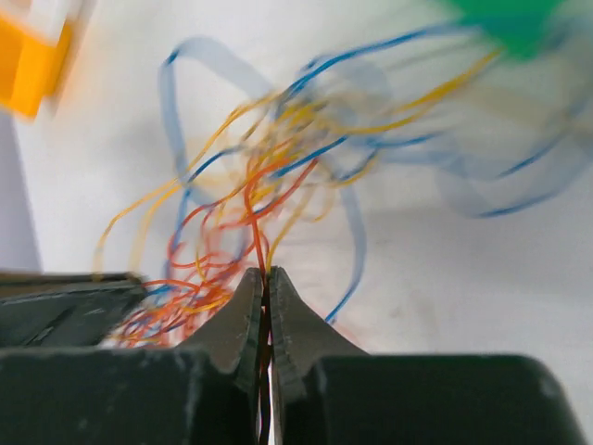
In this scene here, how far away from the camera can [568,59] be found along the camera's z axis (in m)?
0.144

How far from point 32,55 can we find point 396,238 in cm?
38.5

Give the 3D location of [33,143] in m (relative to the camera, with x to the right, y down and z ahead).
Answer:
(-0.335, -0.101, 0.478)

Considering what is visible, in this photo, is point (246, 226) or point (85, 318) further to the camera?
point (246, 226)

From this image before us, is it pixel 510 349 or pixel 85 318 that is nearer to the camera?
pixel 510 349

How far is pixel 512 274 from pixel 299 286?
11.3 centimetres

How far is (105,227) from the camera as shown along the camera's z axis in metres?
0.380

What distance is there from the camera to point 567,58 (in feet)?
0.474

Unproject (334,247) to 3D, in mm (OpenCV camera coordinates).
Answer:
(19, 14, 218)

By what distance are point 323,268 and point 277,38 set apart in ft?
0.428

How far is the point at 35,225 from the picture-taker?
1.696ft

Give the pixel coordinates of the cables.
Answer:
(267, 185)

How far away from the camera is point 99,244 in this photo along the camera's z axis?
1.291ft

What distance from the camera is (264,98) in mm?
232

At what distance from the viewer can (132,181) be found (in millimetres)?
336

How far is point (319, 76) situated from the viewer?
20.7cm

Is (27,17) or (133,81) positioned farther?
(27,17)

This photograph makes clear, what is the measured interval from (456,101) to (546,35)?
36 mm
